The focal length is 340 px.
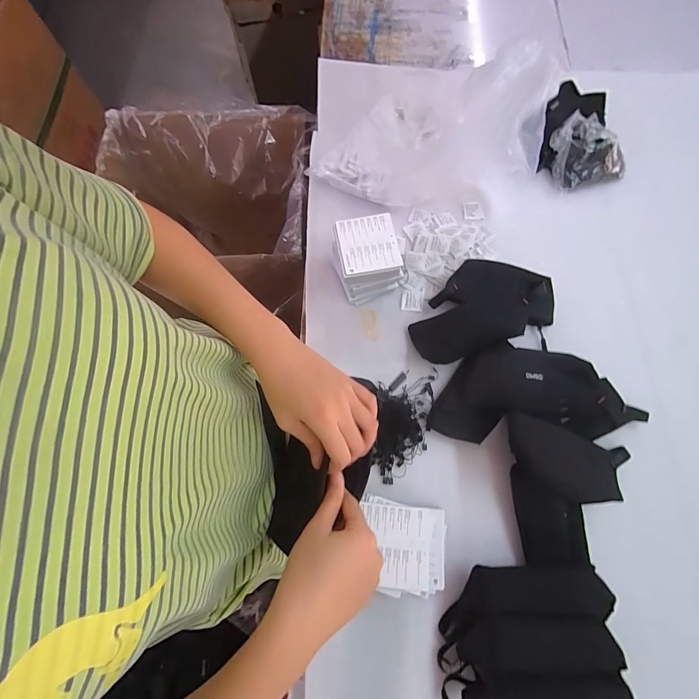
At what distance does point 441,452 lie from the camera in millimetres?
535

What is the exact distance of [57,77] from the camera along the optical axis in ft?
4.629

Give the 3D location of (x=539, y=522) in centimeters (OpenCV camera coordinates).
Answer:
(26.6, 24.3, 47.3)

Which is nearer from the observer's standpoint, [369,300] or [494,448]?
[494,448]

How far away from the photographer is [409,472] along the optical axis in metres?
0.527

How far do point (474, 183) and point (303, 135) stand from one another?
22.97 inches

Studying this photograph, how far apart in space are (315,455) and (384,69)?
3.048 ft

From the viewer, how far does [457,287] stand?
0.576 meters

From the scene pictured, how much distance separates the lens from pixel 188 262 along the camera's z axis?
0.332 metres

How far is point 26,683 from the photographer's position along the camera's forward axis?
0.143 m

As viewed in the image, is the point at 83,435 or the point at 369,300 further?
the point at 369,300

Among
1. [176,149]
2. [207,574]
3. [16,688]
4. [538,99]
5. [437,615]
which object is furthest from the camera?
[176,149]

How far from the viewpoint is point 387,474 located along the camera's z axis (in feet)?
1.717

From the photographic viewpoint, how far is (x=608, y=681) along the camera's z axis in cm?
38.4

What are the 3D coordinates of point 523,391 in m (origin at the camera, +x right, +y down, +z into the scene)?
(0.261, 0.063, 0.508)

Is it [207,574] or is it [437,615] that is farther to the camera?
[437,615]

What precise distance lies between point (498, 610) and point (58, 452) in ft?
1.645

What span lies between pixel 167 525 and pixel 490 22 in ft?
4.864

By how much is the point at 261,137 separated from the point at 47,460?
3.370ft

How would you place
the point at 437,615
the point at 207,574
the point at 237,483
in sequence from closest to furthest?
the point at 207,574, the point at 237,483, the point at 437,615

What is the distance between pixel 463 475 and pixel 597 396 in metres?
0.222

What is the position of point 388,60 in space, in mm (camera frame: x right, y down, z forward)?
(98, -719, 839)

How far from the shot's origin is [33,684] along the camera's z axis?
5.68 inches
